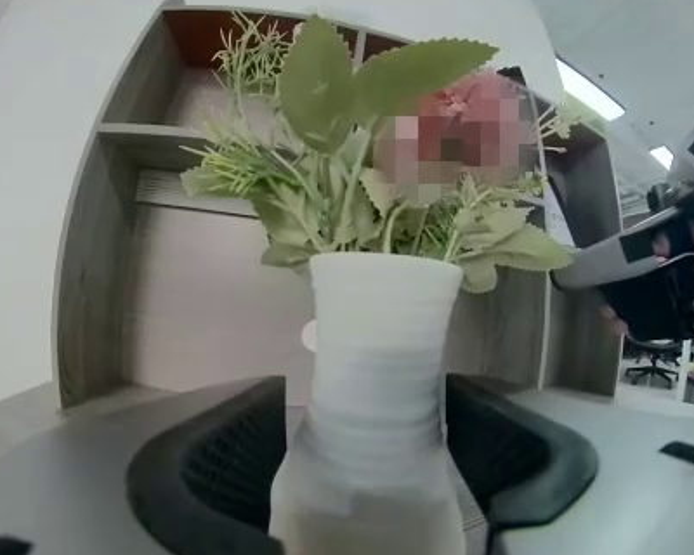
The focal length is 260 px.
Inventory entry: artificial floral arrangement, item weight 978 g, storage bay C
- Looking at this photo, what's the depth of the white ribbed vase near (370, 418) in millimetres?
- around 70 mm
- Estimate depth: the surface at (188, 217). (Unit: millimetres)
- around 344 mm
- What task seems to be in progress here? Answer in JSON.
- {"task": "gripping or placing a vase of flowers at a shelf unit"}
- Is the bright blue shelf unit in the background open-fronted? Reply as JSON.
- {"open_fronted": true, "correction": "the shelf unit is grey wood-look, not bright blue"}
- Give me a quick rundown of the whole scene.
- A white ribbed vase with green leaves and a pinkish flower sits between two black gripper jaws. Behind it is an open shelf unit with a grey wood-look finish against a white wall. On the right there's part of some dark and silver equipment, with ceiling lights and an office chair further back.
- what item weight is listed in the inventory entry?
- 978 g
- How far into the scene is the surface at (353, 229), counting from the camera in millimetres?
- around 94 mm
